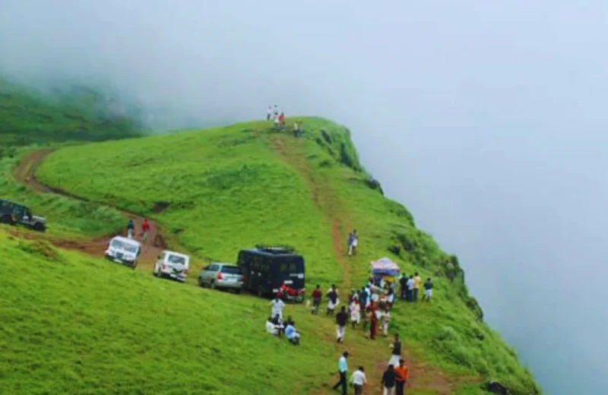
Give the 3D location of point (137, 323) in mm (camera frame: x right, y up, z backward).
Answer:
(-7232, -5486, -33469)

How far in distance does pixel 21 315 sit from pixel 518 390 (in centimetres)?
2600

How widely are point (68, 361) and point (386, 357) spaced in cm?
1906

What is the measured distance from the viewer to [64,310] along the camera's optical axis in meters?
32.0

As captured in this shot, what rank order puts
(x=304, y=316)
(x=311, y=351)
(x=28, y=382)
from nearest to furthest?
(x=28, y=382) < (x=311, y=351) < (x=304, y=316)

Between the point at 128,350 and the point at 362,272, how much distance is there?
105ft

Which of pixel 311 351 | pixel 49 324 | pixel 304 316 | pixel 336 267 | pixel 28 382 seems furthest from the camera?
pixel 336 267

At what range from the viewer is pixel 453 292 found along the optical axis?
2586 inches

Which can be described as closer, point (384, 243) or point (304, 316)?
point (304, 316)

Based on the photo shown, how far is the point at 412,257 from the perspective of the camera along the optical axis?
7388cm

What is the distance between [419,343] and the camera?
4616 cm

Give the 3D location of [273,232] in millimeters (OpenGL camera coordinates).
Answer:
(-2950, -3315, -74000)

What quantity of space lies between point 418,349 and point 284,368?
13278 mm

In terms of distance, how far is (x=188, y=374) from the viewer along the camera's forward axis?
29953mm

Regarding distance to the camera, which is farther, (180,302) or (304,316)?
(304,316)

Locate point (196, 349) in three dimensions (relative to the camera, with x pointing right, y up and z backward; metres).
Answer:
(-4.59, -6.51, -32.97)

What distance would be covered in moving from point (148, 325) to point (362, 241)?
39.7 metres

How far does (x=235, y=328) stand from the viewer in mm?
38125

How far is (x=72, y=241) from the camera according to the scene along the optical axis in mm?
66562

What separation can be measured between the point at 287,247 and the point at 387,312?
65.9 feet

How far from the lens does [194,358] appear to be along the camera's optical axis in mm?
31859

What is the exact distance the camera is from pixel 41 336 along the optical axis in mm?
29141

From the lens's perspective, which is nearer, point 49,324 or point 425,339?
point 49,324
